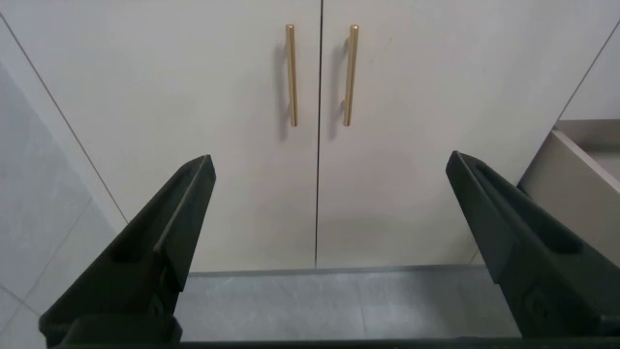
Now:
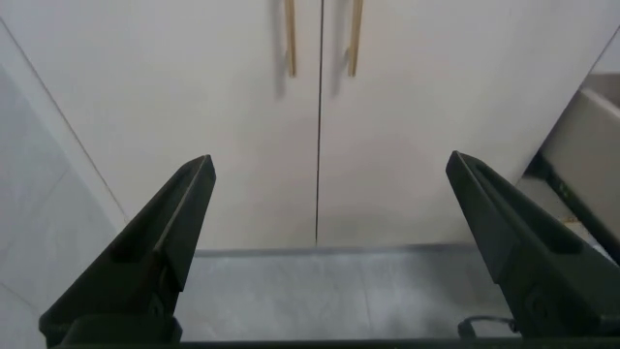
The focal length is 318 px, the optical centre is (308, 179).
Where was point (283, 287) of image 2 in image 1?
[284, 306]
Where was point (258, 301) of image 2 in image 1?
[260, 320]
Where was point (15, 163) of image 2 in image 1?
[46, 204]
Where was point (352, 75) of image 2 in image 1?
[347, 123]
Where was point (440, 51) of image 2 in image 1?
[426, 103]
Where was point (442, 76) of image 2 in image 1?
[429, 122]
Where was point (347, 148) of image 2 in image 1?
[343, 182]
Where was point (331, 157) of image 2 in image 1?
[329, 190]
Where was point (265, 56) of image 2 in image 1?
[269, 107]
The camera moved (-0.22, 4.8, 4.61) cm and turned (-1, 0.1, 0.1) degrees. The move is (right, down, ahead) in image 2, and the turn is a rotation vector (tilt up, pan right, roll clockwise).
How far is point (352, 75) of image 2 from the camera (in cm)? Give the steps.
In image 1: (347, 123)
Lens distortion: small
With the camera's turn undone = (347, 123) rotated by (1, -0.1, -0.1) degrees = (346, 117)
Parallax in y = 117 - 75 = 42 px
Pixels from centre = 117 - 179 = -62 px
Depth = (focal length · move down - pixels from centre · move ahead) / parallax = (318 · 4.8 - (-62) · 4.61) / 42 = (1526.4 - (-285.82)) / 42 = 1812.22 / 42 = 43.1 cm
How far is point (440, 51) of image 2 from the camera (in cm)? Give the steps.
In image 1: (426, 103)
Lens distortion: small
With the camera's turn undone = (426, 103) rotated by (1, -0.1, -0.1) degrees = (426, 97)
Parallax in y = 97 - 51 = 46 px
Pixels from centre = 97 - 179 = -82 px
Depth = (focal length · move down - pixels from centre · move ahead) / parallax = (318 · 4.8 - (-82) · 4.61) / 46 = (1526.4 - (-378.02)) / 46 = 1904.42 / 46 = 41.4 cm
